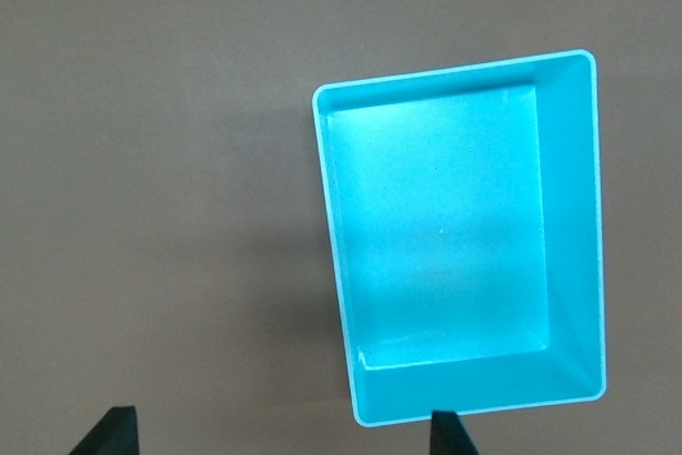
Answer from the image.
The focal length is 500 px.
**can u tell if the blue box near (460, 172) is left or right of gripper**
Measured against the claw, the blue box near (460, 172) lies right.

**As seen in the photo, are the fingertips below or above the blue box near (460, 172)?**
The fingertips appear below the blue box near (460, 172) in the photo.

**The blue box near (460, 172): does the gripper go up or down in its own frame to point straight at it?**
For pointing at the blue box near (460, 172), the required vertical shift in the end effector's frame is up.

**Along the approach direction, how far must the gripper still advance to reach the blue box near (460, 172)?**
The approach-axis offset between the TCP and the blue box near (460, 172) is 37.5 cm.

